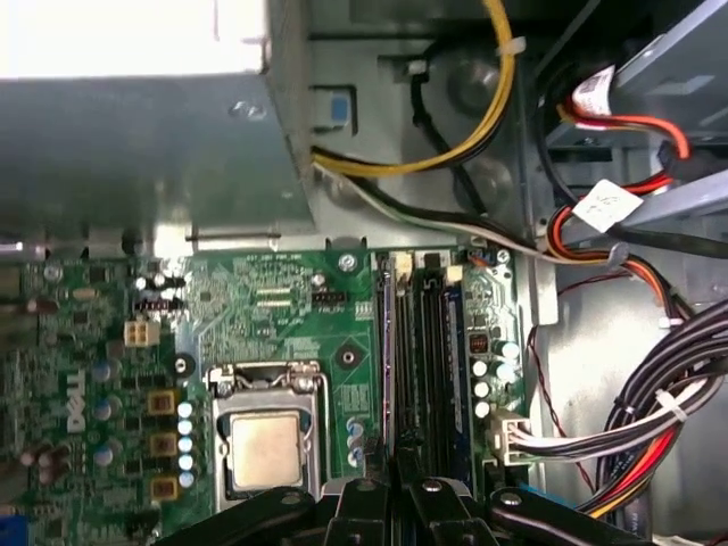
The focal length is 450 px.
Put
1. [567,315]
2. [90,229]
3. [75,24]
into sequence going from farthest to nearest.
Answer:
[567,315] → [90,229] → [75,24]

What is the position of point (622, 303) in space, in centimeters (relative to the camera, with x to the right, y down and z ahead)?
(13.4, 1.2, 23.0)

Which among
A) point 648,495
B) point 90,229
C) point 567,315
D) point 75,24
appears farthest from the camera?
point 567,315

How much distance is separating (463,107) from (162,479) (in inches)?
8.83

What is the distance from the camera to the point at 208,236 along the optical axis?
0.209 meters

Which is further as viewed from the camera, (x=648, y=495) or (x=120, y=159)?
(x=648, y=495)

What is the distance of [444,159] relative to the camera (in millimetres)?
175

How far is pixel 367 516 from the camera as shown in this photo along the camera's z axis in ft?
0.296

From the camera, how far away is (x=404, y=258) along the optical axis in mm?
194

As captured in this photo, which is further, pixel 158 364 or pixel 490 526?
pixel 158 364

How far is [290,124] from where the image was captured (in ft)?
0.328

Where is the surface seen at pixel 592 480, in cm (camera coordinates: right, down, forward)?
(11.2, 9.9, 21.8)

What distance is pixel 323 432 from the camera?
202mm

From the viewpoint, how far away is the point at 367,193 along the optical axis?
0.202 m

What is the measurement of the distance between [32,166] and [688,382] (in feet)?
0.687

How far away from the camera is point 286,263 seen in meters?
0.208

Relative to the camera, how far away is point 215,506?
19.5cm

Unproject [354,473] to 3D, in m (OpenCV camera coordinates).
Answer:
(-0.004, 0.087, 0.200)

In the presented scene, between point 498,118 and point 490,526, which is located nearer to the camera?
point 490,526

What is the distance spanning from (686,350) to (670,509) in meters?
0.123

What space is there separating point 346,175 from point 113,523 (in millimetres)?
184

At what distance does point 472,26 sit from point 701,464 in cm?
25.1

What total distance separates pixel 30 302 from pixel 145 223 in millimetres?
66
